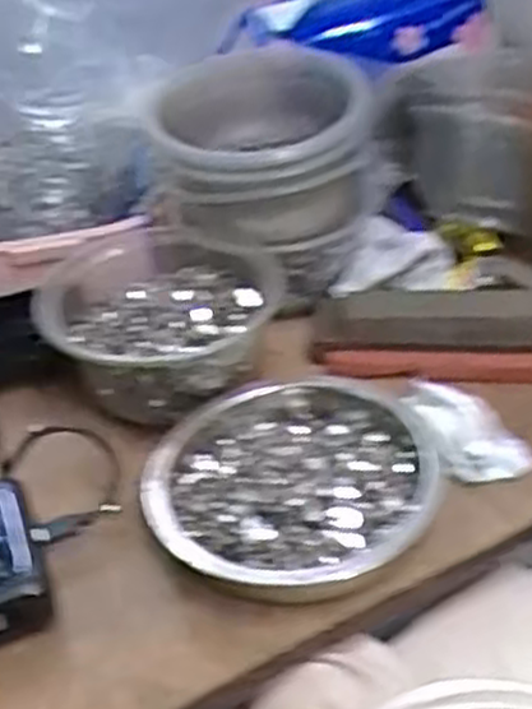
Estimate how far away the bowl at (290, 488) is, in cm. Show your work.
Opposite edges: (138, 488), (444, 488)
Physical size ≈ 13.5 cm
Size in the image = 444 - 138 = 306 px
Focal length ≈ 940 px
Depth = focal length × physical size / size in the image = 940 × 13.5 / 306 = 41.5 cm
